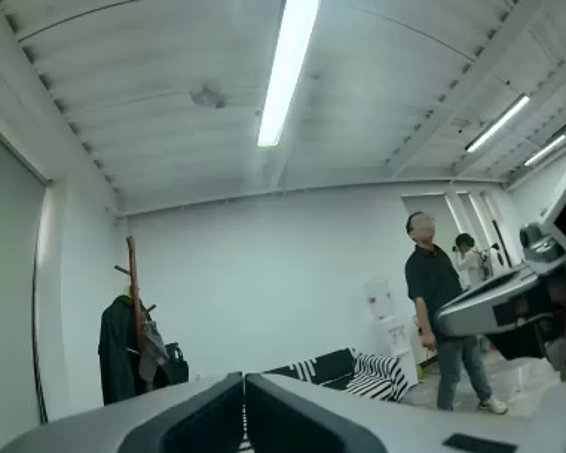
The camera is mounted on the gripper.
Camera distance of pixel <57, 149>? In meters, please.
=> It's 1.26 meters away.
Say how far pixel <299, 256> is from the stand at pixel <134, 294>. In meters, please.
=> Best guess: 2.16 meters.
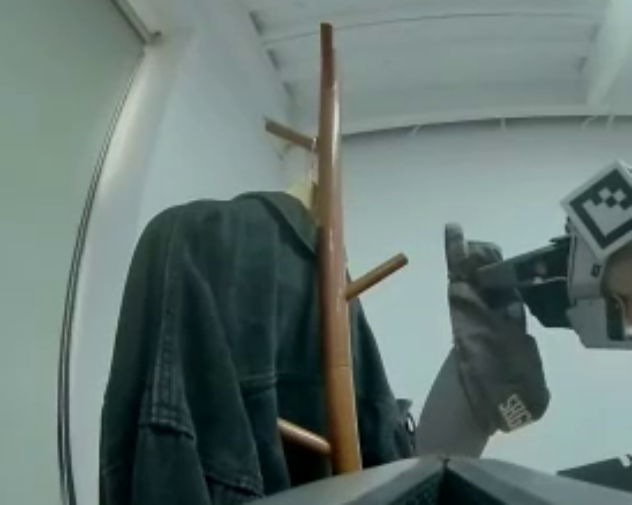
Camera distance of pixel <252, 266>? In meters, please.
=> It's 0.31 meters away.
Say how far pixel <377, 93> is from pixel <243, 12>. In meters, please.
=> Best guess: 0.96 meters.
